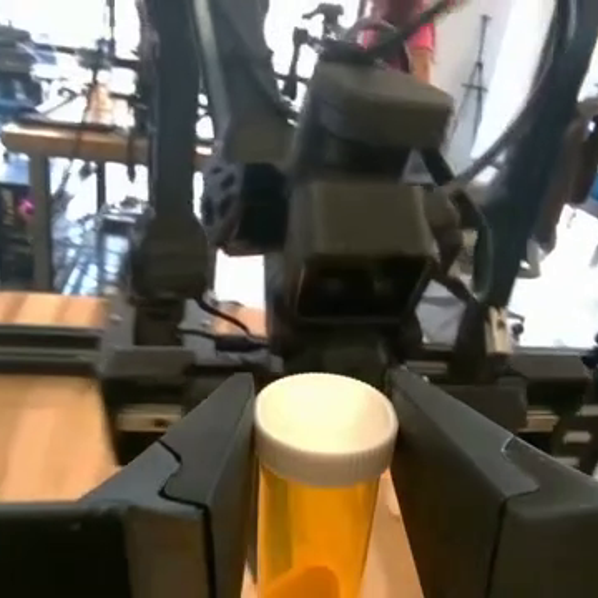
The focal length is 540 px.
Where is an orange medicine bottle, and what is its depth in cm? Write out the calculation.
Position in the image: (314, 515)
Endpoints: (258, 485), (379, 485)
Apparent size = 379 - 258 = 121 px
Physical size: about 2.0 cm
Distance = focal length * physical size / apparent size = 540 * 2.0 / 121 = 8.9 cm
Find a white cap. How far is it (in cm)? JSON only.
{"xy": [323, 421], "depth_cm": 9.1}
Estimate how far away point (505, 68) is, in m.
3.597
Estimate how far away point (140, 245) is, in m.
0.529
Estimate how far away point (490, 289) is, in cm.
58.0
